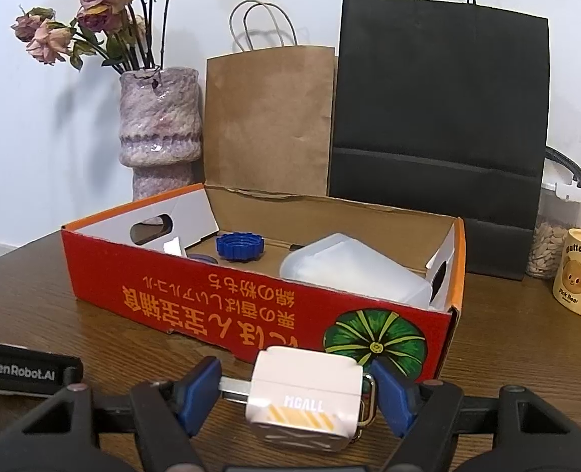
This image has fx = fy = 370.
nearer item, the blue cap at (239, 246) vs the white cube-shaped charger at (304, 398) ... white cube-shaped charger
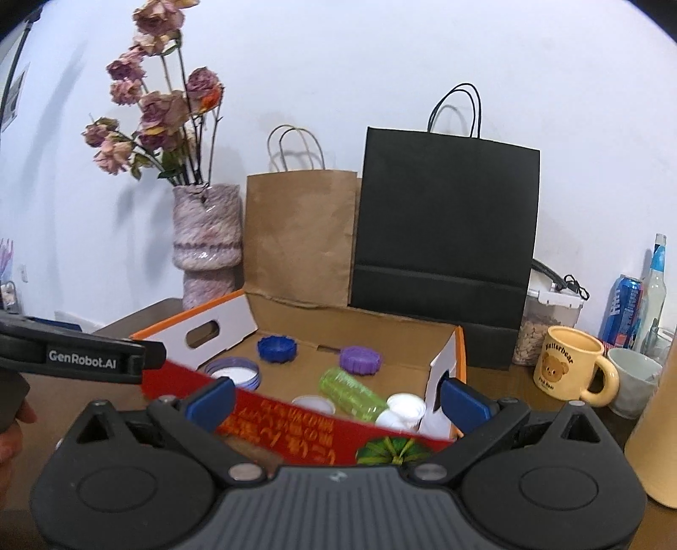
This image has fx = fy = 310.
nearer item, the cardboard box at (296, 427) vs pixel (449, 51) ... cardboard box at (296, 427)
